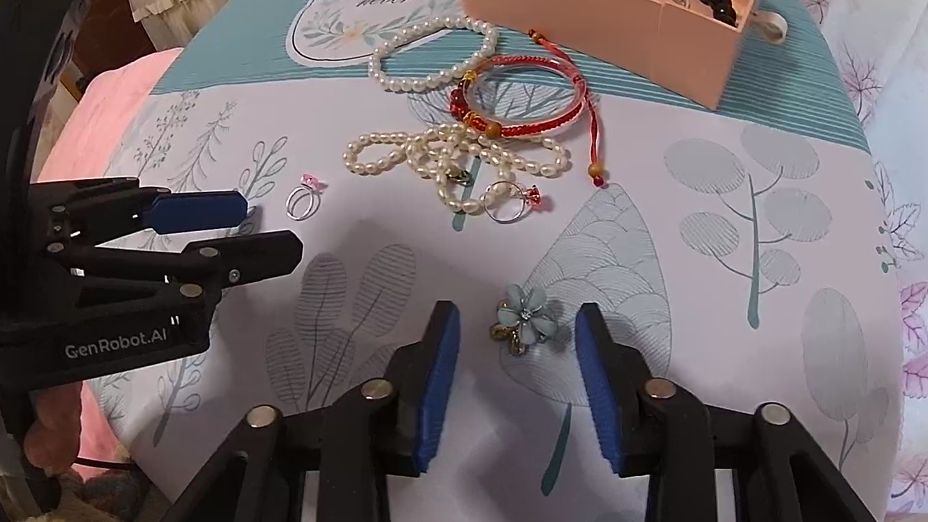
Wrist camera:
camera range to the red stone at (509, 199) (centimeters):
16.1
the pale blue flower brooch at (525, 321) vs the pink box at (627, 30) closest:
pale blue flower brooch
gripper opening for the pale blue flower brooch at (525, 321) (centimeters):
2.2
